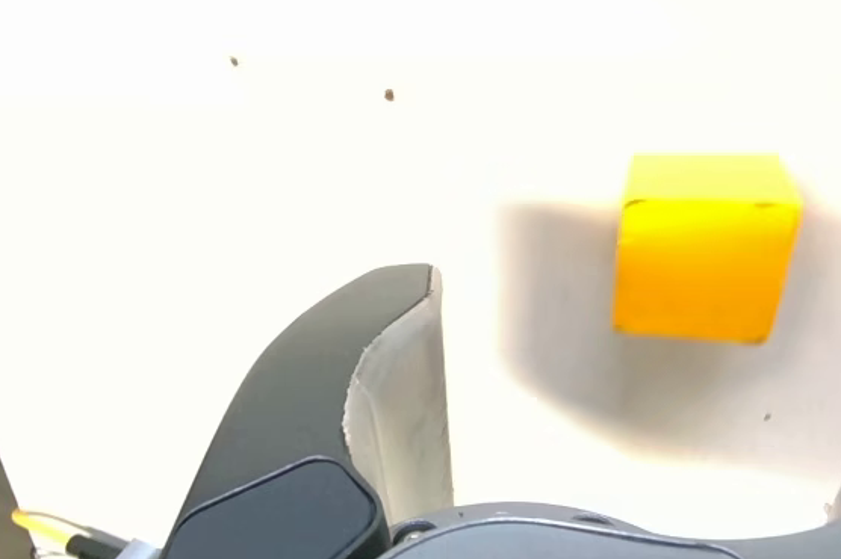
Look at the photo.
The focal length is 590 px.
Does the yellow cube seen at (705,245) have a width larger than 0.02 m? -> yes
